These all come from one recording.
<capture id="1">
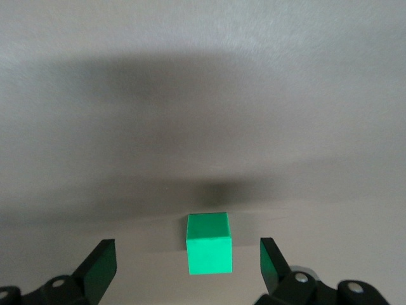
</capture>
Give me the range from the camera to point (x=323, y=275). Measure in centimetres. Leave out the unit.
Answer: 25
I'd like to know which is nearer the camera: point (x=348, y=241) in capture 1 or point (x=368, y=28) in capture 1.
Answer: point (x=368, y=28) in capture 1
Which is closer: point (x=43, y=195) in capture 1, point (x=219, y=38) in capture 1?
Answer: point (x=219, y=38) in capture 1
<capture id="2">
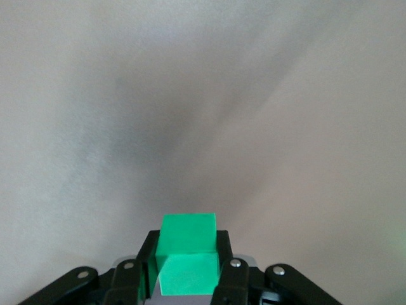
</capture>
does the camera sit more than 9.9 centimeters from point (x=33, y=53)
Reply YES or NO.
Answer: YES.
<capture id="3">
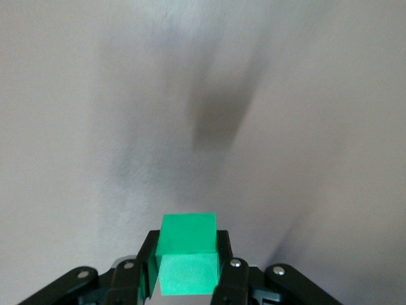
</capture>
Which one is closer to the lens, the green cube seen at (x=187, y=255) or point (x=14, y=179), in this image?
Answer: green cube seen at (x=187, y=255)
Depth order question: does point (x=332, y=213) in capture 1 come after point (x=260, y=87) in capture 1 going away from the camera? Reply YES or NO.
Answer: YES.
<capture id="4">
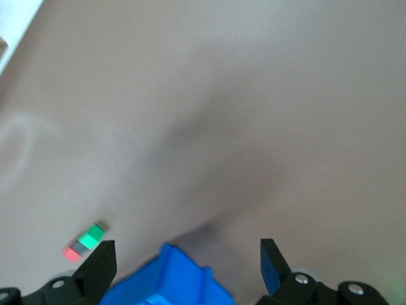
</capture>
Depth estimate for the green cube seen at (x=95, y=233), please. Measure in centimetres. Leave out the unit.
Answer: 58
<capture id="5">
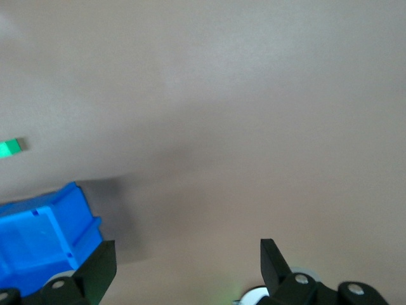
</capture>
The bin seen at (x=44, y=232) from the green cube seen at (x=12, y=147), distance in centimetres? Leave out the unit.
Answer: 25
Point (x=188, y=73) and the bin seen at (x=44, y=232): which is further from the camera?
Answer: bin seen at (x=44, y=232)
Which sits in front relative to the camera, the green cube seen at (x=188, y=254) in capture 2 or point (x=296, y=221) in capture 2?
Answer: green cube seen at (x=188, y=254) in capture 2
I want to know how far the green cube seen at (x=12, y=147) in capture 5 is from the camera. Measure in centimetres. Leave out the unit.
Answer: 61
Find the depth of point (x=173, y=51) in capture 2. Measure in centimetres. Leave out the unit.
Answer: 21
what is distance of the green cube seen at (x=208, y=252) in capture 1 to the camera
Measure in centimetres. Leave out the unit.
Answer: 19
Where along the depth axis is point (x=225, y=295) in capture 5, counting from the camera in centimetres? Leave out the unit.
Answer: 76
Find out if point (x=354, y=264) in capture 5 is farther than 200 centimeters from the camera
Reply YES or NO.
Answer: NO.
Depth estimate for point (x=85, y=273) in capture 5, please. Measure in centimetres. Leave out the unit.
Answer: 11
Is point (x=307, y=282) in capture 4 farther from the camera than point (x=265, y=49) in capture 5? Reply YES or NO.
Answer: NO.
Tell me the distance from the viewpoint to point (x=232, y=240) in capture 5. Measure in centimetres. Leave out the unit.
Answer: 70
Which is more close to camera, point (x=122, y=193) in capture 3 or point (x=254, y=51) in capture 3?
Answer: point (x=254, y=51) in capture 3
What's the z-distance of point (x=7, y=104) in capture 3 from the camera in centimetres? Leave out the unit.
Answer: 20
